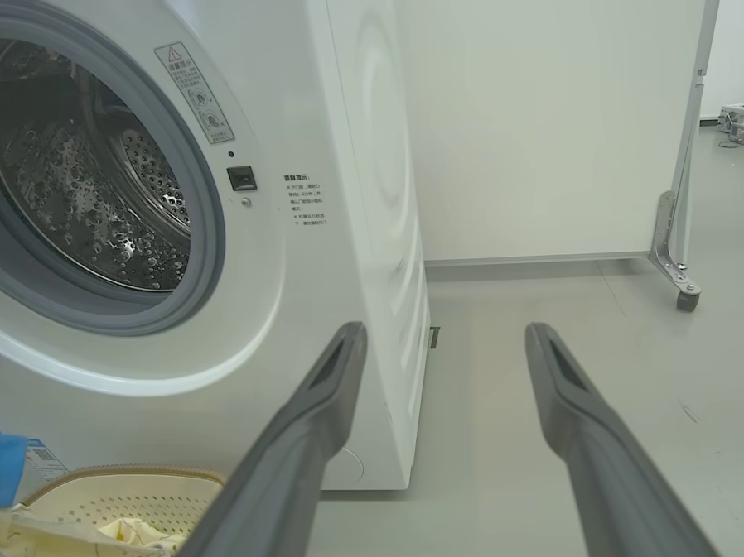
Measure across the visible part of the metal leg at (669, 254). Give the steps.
Real size ≈ 24.9 cm
Edges: (658, 210), (684, 310)
Size in pixels = sqrt((684 - 658)^2 + (310 - 210)^2) = 103 px
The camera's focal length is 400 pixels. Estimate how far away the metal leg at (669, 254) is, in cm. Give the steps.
Distance from the camera = focal length * real size / size in pixels = 400 * 24.9 / 103 = 96.7 cm
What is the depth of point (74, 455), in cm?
56.7
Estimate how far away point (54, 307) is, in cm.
45.1
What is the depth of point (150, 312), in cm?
44.3
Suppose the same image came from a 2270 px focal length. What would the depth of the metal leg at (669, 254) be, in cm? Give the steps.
Distance from the camera = focal length * real size / size in pixels = 2270 * 24.9 / 103 = 548.8 cm
